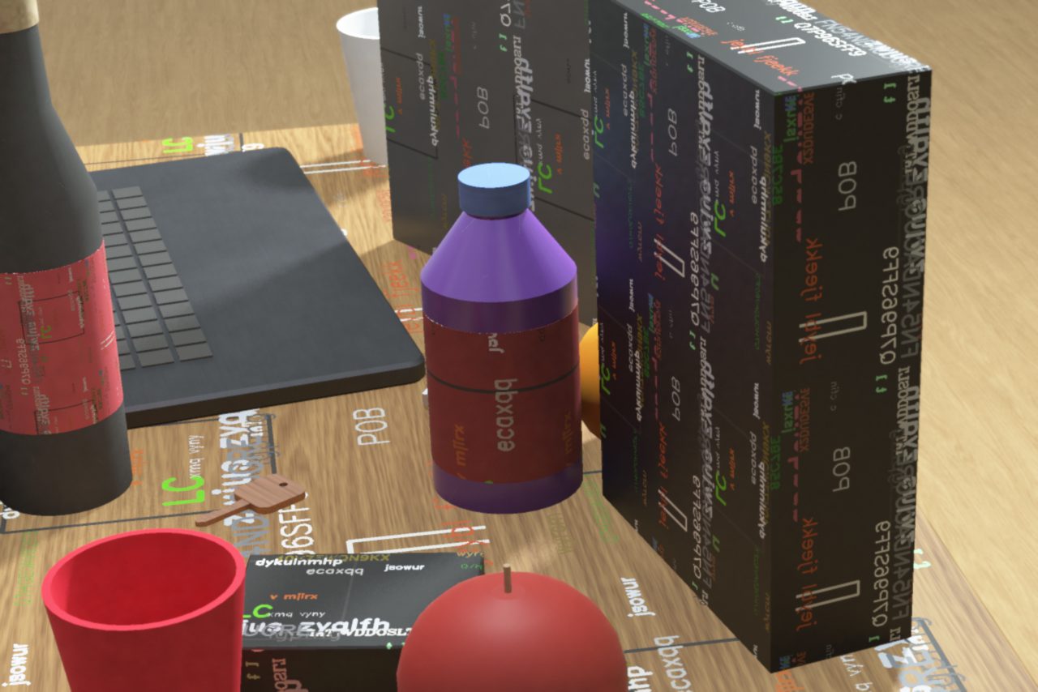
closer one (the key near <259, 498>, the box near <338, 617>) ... The box
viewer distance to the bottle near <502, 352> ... 93.1 centimetres
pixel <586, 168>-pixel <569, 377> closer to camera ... Pixel <569, 377>
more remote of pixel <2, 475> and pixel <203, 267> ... Pixel <203, 267>
